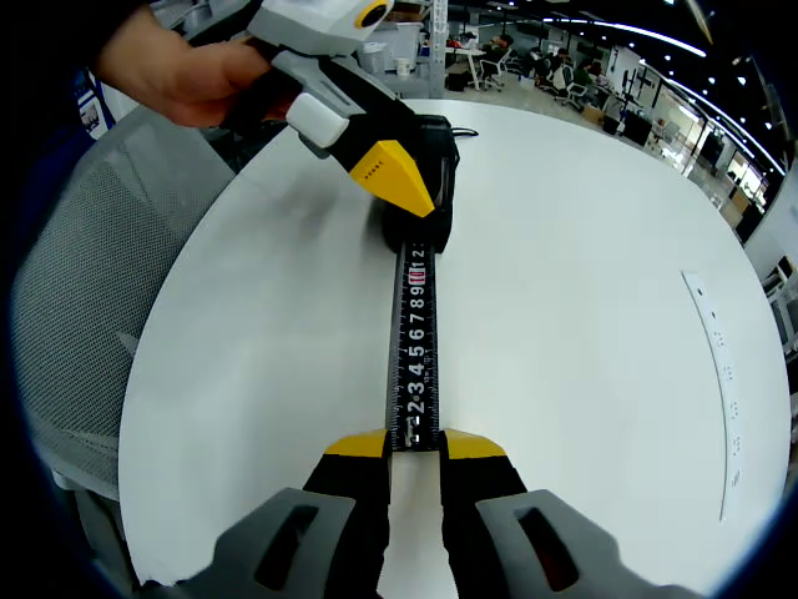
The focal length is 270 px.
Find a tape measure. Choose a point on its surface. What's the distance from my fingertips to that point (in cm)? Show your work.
Where the fingertips would meet: at (417, 427), depth ≈ 12.5 cm
Tape measure: at (412, 417), depth ≈ 11.4 cm
Forward = object depth - fingertip depth = 11.4 - 12.5 = -1.1 cm
Right of the fingertips ≈ -0.3 cm
Down from the fingertips ≈ -1.1 cm
Distance = sqrt(forward^2 + right^2 + down^2) = sqrt((-1.1)^2 + (-0.3)^2 + (-1.1)^2) = 1.6 cm
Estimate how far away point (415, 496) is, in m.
0.11
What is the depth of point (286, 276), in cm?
18.3
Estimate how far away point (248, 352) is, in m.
0.15
